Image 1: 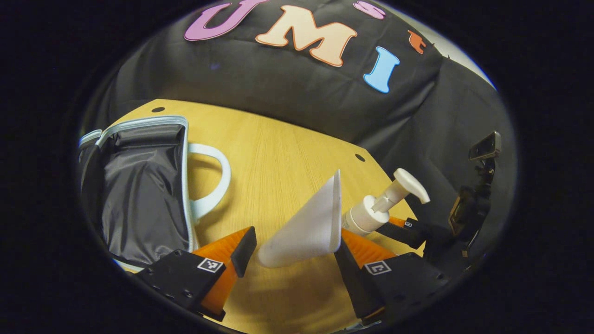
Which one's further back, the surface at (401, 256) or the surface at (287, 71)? Looking at the surface at (401, 256) and the surface at (287, 71), the one further back is the surface at (287, 71).
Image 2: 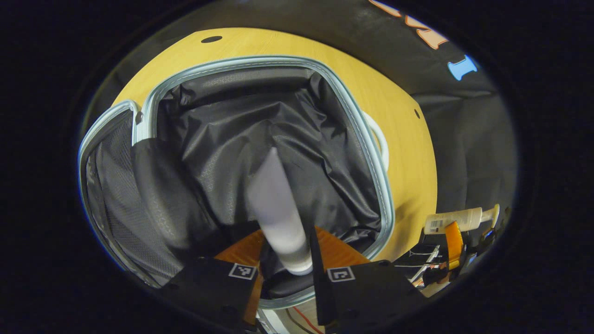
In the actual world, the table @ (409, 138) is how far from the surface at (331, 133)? The straight-line distance between the table @ (409, 138) and the surface at (331, 133) is 35.0 centimetres.
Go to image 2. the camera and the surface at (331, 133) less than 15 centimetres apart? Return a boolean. False
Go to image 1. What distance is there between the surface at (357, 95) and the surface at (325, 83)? The real-world distance between the surface at (357, 95) and the surface at (325, 83) is approximately 14.7 centimetres.
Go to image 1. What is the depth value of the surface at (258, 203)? The camera is separated from the surface at (258, 203) by 23.4 centimetres.
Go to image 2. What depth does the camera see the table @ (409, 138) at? In camera coordinates, the table @ (409, 138) has a depth of 36.4 centimetres.
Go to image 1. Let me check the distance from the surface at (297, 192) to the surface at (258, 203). The real-world distance between the surface at (297, 192) and the surface at (258, 203) is approximately 8.8 centimetres.
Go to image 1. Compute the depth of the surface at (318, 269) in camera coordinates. The z-distance from the camera to the surface at (318, 269) is 16.9 centimetres.
